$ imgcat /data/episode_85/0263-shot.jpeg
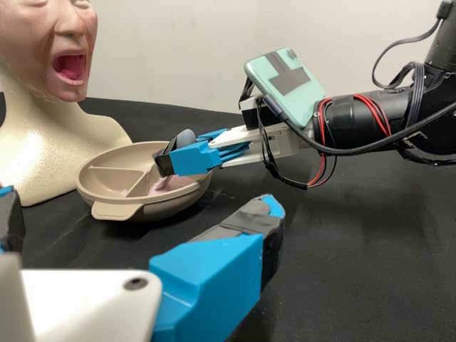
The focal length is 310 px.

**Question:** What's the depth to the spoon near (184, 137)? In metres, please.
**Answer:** 0.364

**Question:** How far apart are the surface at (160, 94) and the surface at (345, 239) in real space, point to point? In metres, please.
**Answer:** 0.671

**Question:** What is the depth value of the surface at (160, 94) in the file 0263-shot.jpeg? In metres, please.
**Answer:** 0.869

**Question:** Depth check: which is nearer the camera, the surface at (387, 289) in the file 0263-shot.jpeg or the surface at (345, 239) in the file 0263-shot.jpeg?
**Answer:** surface at (387, 289) in the file 0263-shot.jpeg

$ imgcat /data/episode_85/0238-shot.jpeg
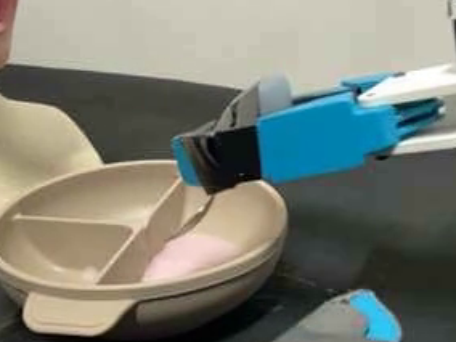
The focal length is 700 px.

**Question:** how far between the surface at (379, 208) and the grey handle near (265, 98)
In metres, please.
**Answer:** 0.199

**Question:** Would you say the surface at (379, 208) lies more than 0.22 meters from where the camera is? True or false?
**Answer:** true

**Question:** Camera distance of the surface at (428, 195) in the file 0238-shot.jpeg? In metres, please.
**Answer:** 0.533

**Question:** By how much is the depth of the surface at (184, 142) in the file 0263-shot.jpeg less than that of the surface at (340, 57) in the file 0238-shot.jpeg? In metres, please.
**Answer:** 0.409

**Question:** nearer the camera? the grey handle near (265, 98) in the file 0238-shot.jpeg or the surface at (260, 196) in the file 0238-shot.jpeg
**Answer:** grey handle near (265, 98) in the file 0238-shot.jpeg

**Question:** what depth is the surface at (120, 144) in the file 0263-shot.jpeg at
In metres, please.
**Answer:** 0.556

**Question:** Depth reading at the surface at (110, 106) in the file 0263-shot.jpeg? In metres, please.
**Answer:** 0.839

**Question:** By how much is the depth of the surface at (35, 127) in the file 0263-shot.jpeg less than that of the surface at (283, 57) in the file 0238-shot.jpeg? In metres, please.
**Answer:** 0.349

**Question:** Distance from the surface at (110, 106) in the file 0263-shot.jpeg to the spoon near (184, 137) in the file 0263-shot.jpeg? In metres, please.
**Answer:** 0.560

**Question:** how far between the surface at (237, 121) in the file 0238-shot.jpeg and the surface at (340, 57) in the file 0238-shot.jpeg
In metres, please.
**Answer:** 0.445

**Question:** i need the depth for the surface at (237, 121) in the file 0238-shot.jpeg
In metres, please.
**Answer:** 0.355

